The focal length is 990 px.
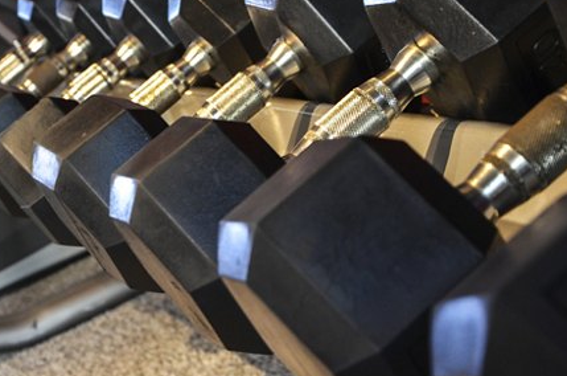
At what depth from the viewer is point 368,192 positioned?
1.23ft

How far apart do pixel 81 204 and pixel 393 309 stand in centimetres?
34

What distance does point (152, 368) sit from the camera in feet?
3.02

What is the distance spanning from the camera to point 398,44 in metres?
0.58

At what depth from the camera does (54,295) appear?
3.75 feet

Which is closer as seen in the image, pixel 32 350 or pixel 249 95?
pixel 249 95

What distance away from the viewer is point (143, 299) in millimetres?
1112

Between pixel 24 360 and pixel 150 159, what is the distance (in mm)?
632

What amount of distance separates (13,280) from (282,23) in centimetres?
81

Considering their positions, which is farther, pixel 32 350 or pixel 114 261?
pixel 32 350

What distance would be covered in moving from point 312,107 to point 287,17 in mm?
89

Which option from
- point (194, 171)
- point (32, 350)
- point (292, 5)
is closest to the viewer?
point (194, 171)

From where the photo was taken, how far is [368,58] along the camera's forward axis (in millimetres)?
669

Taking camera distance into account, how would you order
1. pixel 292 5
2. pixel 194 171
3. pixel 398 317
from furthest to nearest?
pixel 292 5, pixel 194 171, pixel 398 317

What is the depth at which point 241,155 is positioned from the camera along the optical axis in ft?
1.62

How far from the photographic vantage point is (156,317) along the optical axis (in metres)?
1.04

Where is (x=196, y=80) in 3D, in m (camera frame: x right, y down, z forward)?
(-0.07, -0.09, 0.82)

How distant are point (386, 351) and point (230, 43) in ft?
1.57

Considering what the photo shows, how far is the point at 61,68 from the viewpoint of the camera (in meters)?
1.12

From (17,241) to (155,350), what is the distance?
0.47 m

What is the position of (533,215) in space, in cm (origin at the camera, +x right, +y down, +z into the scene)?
(13, 1, 52)

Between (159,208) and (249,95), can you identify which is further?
(249,95)

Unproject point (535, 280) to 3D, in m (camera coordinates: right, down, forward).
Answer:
(0.08, 0.03, 0.31)
